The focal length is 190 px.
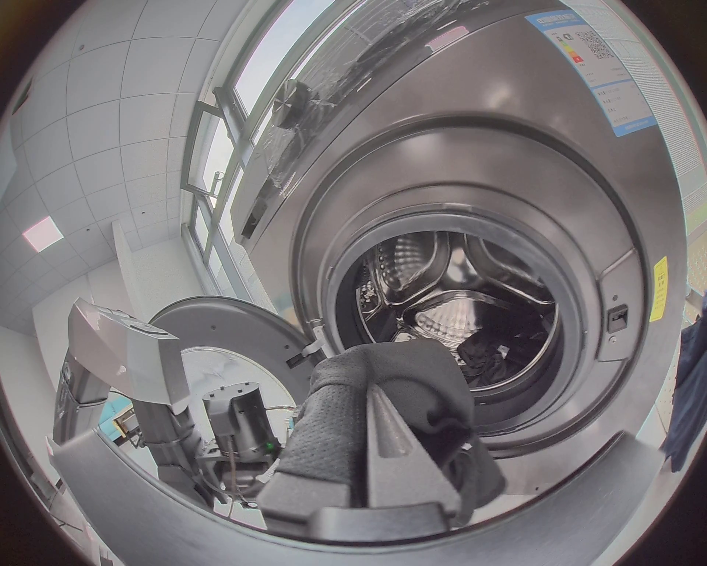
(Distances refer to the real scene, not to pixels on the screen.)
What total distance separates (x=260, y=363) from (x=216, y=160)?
2.601 metres

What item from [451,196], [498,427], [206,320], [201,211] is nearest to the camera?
[451,196]

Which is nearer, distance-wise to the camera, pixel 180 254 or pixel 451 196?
pixel 451 196

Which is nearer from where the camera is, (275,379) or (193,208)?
(275,379)

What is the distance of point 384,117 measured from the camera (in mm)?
125

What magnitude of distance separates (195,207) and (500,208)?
4.039m

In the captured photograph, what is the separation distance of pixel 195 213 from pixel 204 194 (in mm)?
920

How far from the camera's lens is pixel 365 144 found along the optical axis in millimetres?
147

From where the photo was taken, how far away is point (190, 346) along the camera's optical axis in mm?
253

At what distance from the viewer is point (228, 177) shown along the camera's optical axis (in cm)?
165.5

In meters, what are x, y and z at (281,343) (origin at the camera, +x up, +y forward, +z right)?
(-0.099, 0.290, -0.118)

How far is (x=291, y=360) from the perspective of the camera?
29.2 centimetres

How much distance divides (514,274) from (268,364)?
510 mm

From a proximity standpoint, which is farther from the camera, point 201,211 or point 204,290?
point 204,290

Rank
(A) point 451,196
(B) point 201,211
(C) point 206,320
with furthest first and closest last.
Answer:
(B) point 201,211 > (C) point 206,320 > (A) point 451,196

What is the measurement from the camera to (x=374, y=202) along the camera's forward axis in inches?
6.92

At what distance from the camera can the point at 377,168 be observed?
15.6 cm

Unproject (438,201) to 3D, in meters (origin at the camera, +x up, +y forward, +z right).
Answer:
(0.066, 0.140, 0.068)

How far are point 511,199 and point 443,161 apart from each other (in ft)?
0.192

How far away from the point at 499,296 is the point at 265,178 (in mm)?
508

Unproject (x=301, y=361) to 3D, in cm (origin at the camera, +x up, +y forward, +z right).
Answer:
(-13.1, 29.6, -8.8)

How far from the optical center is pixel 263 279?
36.0 centimetres

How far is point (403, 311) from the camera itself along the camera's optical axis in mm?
563
